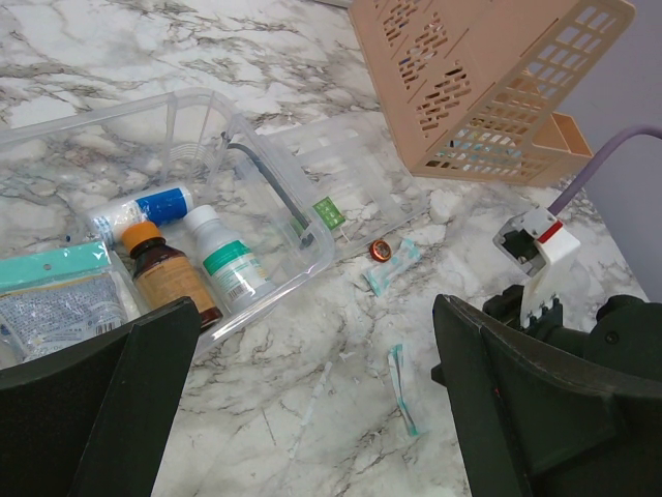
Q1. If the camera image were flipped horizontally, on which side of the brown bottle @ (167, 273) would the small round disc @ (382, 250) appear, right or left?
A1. left

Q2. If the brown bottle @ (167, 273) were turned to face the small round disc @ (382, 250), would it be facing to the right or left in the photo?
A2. right

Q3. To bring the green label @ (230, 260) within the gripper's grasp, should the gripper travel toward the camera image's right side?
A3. no

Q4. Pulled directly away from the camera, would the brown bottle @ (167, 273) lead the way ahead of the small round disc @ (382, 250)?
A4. no

